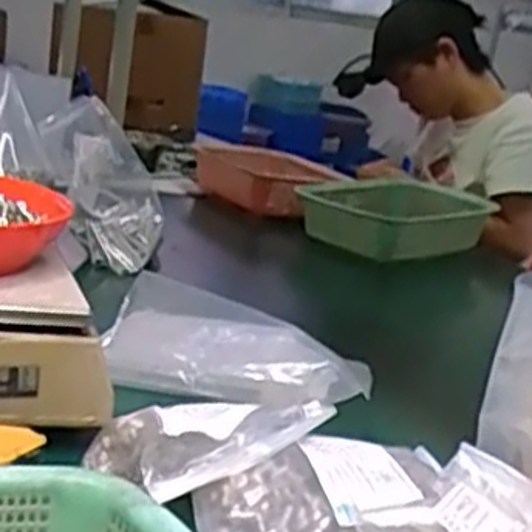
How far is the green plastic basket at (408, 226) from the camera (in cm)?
159.0
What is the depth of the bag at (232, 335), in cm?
92.7
